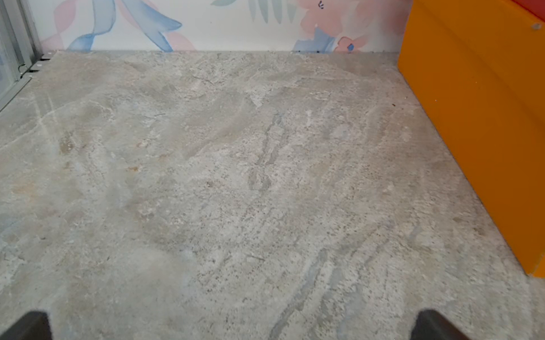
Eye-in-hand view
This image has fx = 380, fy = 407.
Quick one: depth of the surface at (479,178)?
0.289 m
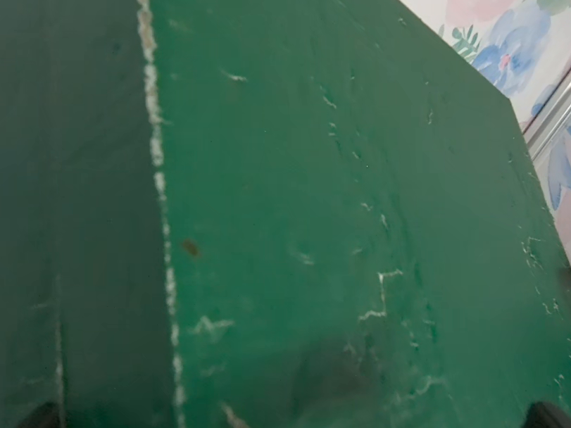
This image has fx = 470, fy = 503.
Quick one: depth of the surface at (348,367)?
0.107 m
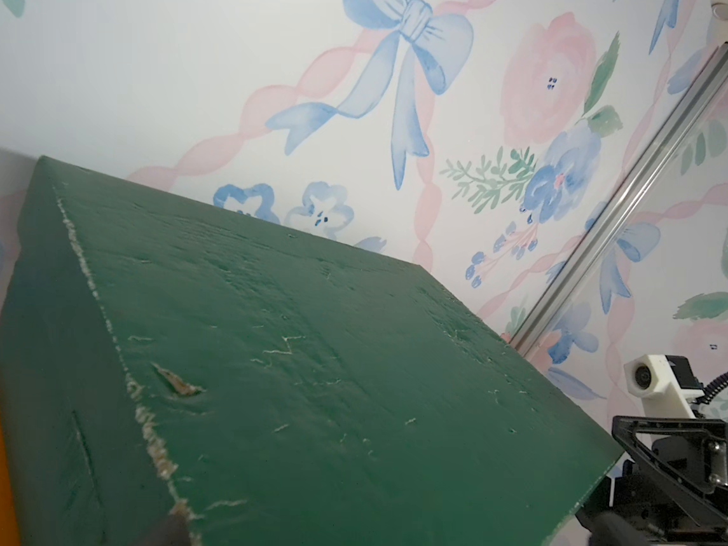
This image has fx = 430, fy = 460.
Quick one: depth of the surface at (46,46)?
0.252 m
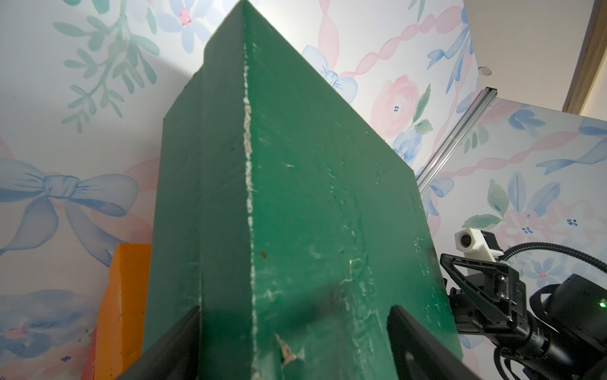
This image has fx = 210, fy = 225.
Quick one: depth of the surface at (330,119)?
0.147 m
